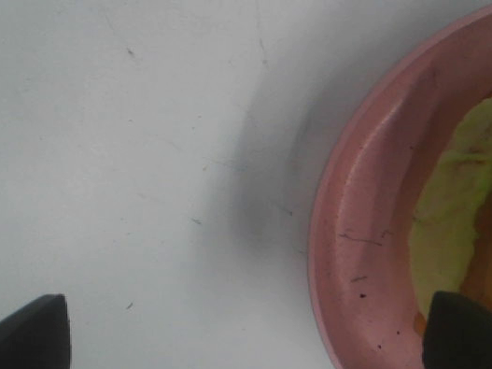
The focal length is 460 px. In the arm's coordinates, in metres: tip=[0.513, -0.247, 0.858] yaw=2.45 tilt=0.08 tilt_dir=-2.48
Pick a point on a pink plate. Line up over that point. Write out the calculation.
Pink plate: pixel (359, 280)
Spot straight below the gripper: (238, 209)
Offset right in the picture ≈ 0.060 m
Offset up in the picture ≈ -0.035 m
Picture right, in the arm's axes = (cos(yaw), sin(yaw)) = (cos(2.45), sin(2.45)) = (-0.770, 0.638)
Picture up, in the arm's axes = (-sin(yaw), cos(yaw)) = (-0.638, -0.770)
Move = offset right × picture right + offset up × picture up = 0.060 × (-0.770, 0.638) + (-0.035) × (-0.638, -0.770) = (-0.024, 0.065) m
Goal = tip + move = (0.513, -0.247) + (-0.024, 0.065) = (0.489, -0.182) m
Distance to move = √((-0.024)² + 0.065²) = 0.069 m
Lined up to begin with (within 0.02 m)? 0.069 ≥ 0.02, so no
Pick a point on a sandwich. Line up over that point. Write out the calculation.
Sandwich: pixel (456, 205)
Spot straight below the gripper: (238, 209)
Offset right in the picture ≈ 0.093 m
Offset up in the picture ≈ 0.010 m
Picture right, in the arm's axes = (cos(yaw), sin(yaw)) = (cos(2.45), sin(2.45)) = (-0.770, 0.638)
Picture up, in the arm's axes = (-sin(yaw), cos(yaw)) = (-0.638, -0.770)
Move = offset right × picture right + offset up × picture up = 0.093 × (-0.770, 0.638) + 0.010 × (-0.638, -0.770) = (-0.078, 0.052) m
Goal = tip + move = (0.513, -0.247) + (-0.078, 0.052) = (0.435, -0.195) m
Distance to move = √((-0.078)² + 0.052²) = 0.094 m
Lined up to begin with (within 0.02 m)? 0.094 ≥ 0.02, so no
